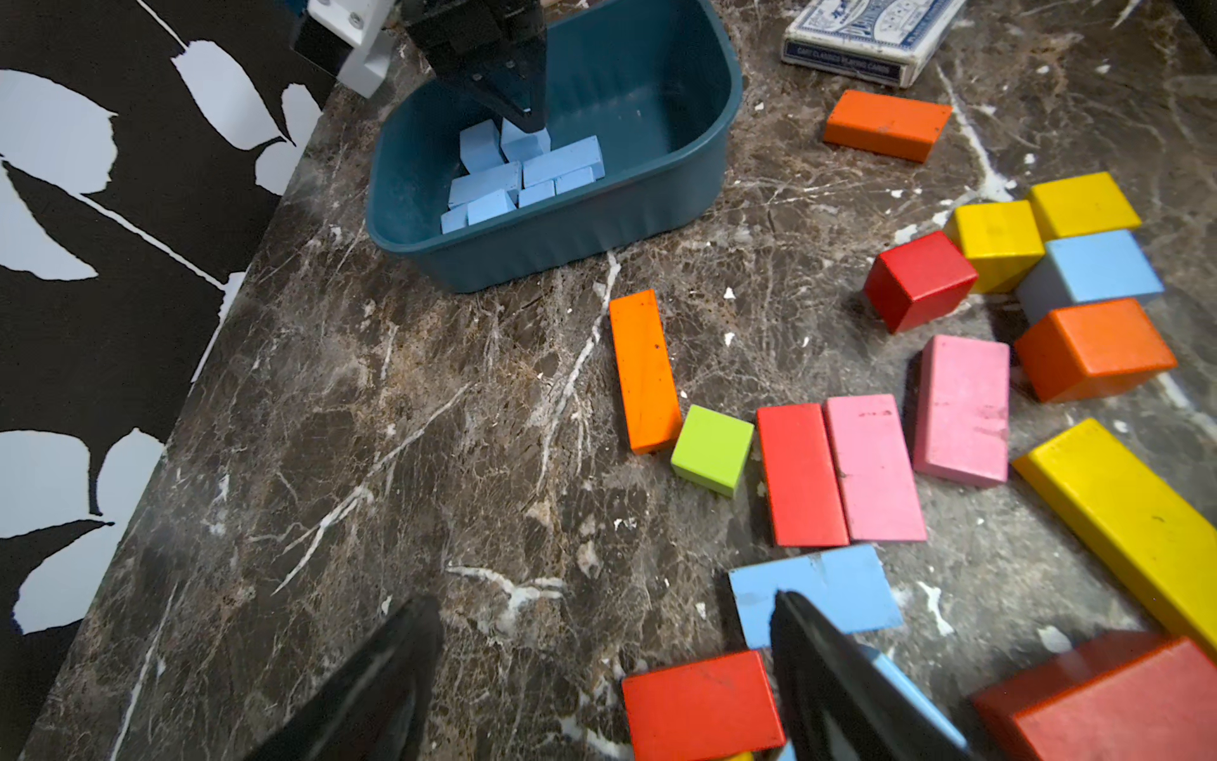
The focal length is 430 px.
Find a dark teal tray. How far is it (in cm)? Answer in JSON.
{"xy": [644, 67], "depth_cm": 33.0}
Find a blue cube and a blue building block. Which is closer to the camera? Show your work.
Blue cube: at (526, 146), depth: about 32.6 cm
Blue building block: at (1092, 267), depth: about 18.0 cm
Comparison: 18.0 < 32.6
Closer: blue building block
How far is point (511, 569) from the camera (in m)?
0.230
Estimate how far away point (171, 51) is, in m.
0.384
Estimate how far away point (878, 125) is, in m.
0.256
